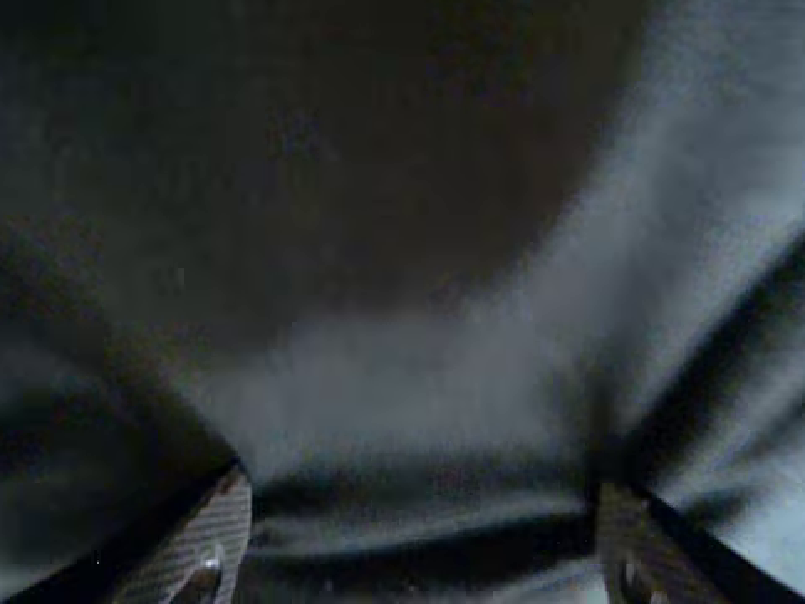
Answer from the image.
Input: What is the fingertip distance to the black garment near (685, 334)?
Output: The black garment near (685, 334) is 5.1 centimeters away.
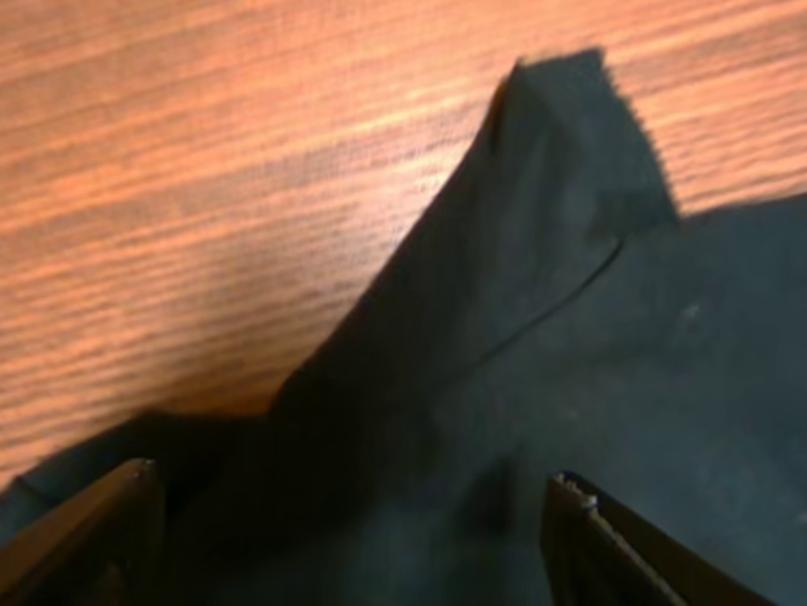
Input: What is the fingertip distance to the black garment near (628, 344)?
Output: The black garment near (628, 344) is 9.1 centimeters away.
